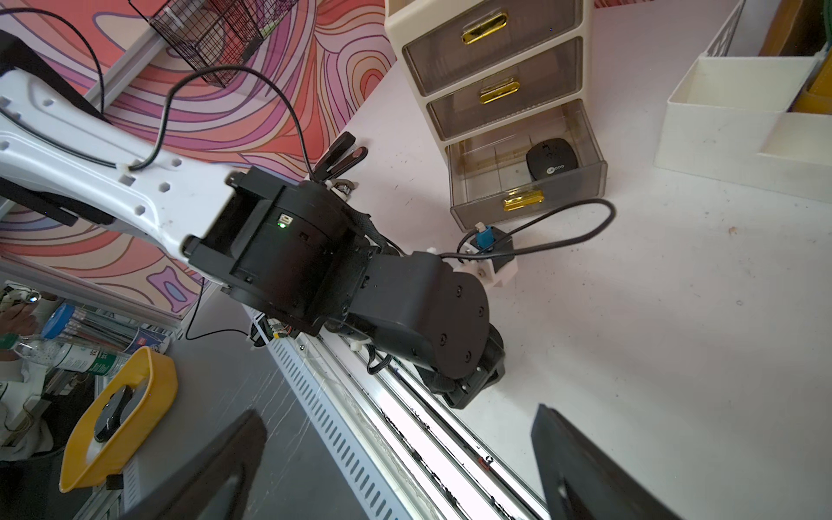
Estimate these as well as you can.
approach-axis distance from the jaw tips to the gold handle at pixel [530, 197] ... 322 mm
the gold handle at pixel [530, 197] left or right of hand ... right
